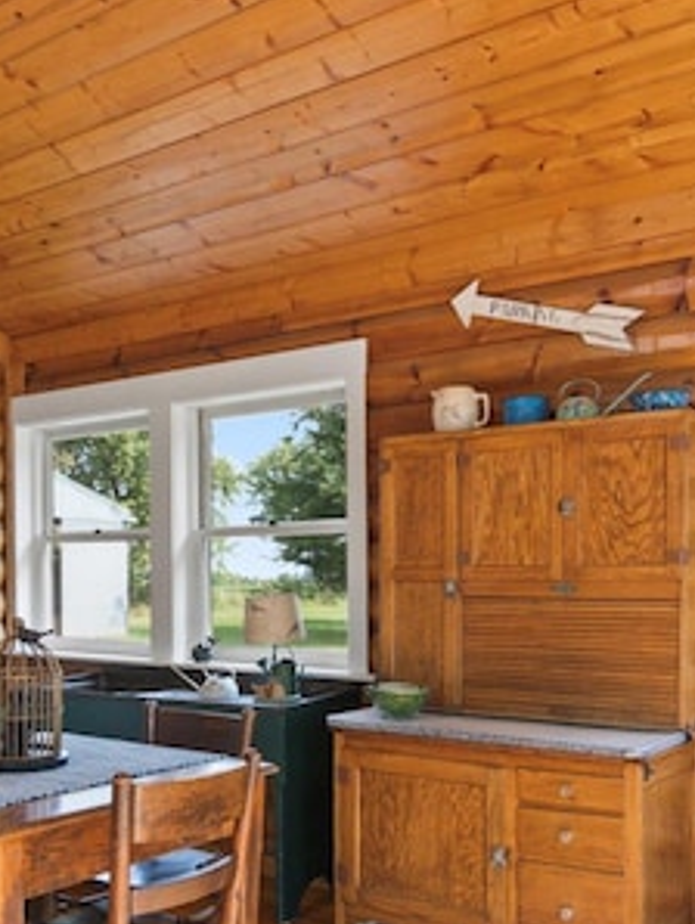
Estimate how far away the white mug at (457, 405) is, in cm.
378.4
